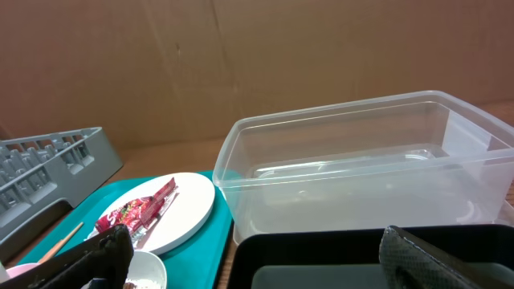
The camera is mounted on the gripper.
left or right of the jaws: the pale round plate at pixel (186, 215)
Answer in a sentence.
To line up with the pale round plate at pixel (186, 215), the gripper must shift left.

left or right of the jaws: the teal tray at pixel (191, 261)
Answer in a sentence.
To line up with the teal tray at pixel (191, 261), the gripper must shift left.

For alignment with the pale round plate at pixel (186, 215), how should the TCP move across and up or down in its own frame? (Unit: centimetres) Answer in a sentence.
The sideways and vertical offset from the gripper's axis to the pale round plate at pixel (186, 215) is 10.4 centimetres left and 19.0 centimetres down.

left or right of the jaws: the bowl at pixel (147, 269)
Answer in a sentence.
To line up with the bowl at pixel (147, 269), the gripper must shift left.

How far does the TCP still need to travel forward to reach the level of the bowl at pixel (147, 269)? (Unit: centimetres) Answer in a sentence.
In the pointing direction, the distance still to close between the jaws and the bowl at pixel (147, 269) is 13.2 centimetres.

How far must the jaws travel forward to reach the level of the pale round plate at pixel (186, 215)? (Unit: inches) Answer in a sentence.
Counting only the direction the gripper points, the pale round plate at pixel (186, 215) is ahead of the jaw tips by 9.4 inches.

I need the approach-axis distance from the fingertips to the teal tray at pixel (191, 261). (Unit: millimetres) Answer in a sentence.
Projected onto the approach axis, the distance from the fingertips to the teal tray at pixel (191, 261) comes to 161 millimetres.

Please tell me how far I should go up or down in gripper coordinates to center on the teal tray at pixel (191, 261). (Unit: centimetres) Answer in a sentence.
The TCP, moving up or down in the gripper's own frame to center on the teal tray at pixel (191, 261), needs to go 19.8 centimetres down.

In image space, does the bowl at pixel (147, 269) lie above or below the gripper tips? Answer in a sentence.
The bowl at pixel (147, 269) appears below the gripper tips in the photo.

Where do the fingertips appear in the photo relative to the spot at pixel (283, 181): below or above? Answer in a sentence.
In the photo, the fingertips are below the spot at pixel (283, 181).

